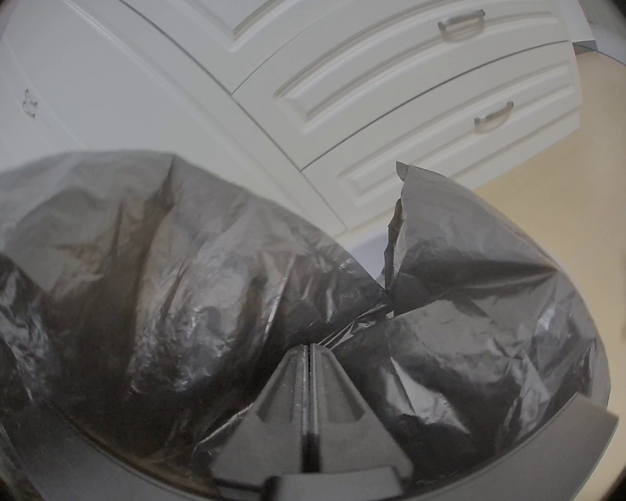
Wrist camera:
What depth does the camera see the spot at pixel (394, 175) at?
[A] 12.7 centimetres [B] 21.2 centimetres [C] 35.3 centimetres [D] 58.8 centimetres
C

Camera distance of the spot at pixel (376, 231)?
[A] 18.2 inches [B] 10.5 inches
A

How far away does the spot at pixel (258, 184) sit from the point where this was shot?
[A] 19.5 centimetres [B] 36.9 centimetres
B

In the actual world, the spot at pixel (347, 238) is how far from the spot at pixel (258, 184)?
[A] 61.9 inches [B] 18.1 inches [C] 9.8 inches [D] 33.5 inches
C

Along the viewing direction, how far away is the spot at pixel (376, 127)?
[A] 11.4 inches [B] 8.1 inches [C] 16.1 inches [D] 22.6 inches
A

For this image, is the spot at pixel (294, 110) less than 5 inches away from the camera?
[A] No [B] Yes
A

